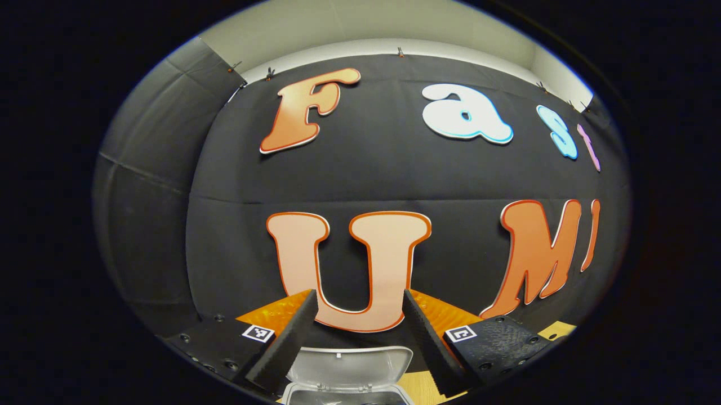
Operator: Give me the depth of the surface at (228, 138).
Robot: 41 centimeters from the camera.
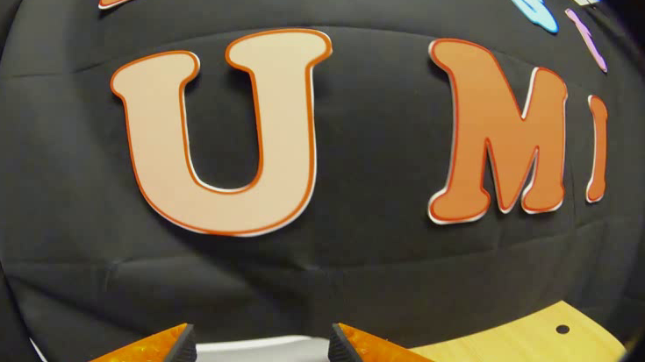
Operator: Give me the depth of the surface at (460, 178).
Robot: 40 centimeters from the camera.
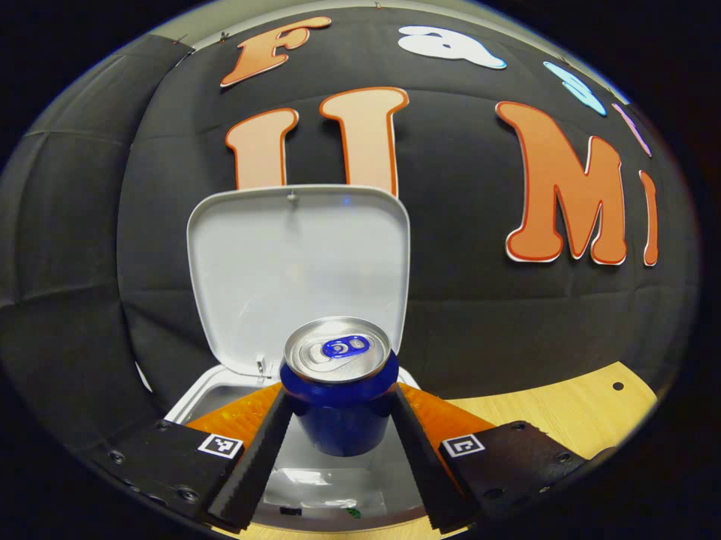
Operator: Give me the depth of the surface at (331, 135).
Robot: 28 centimeters from the camera.
